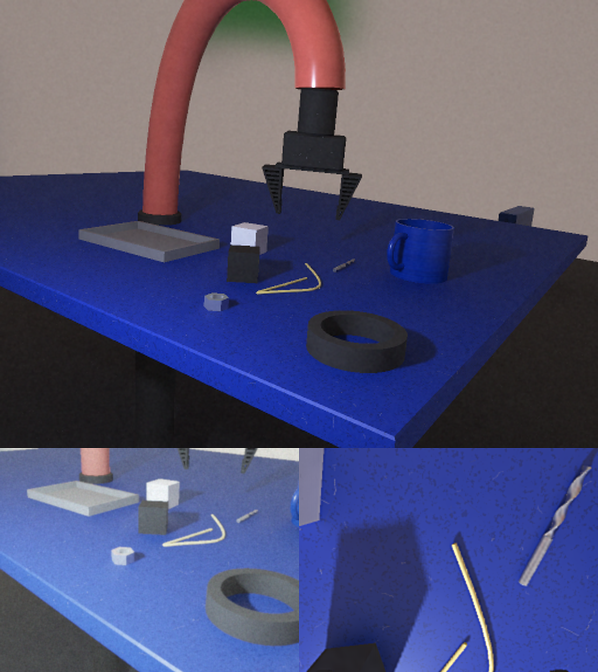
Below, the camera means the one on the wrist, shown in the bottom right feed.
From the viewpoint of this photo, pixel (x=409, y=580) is 180 mm away.
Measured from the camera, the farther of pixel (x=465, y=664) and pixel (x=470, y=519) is pixel (x=465, y=664).
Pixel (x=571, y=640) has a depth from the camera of 186 mm.
